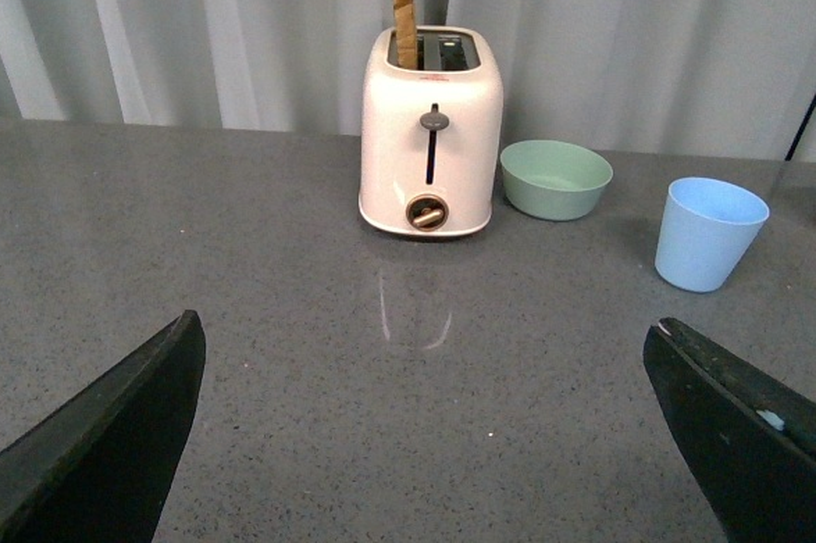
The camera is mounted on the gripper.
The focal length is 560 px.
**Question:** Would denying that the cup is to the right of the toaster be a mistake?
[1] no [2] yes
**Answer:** 2

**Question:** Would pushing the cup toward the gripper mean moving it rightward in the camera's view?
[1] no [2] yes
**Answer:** 1

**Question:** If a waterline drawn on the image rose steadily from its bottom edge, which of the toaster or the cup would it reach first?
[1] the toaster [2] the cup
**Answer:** 2

